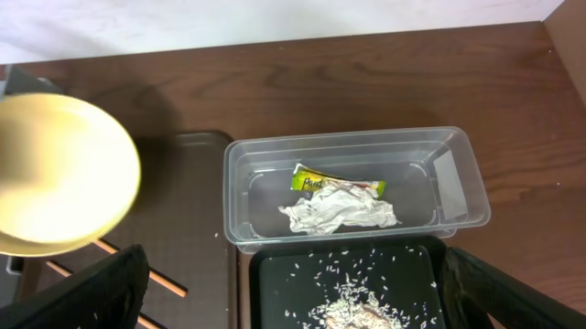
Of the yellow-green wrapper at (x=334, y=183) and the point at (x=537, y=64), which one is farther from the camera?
point at (x=537, y=64)
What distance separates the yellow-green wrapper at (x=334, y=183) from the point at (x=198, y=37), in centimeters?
37.1
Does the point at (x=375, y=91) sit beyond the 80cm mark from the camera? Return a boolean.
false
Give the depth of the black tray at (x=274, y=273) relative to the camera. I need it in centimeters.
42.4
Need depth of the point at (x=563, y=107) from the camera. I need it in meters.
0.522
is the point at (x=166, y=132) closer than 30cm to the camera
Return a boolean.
false
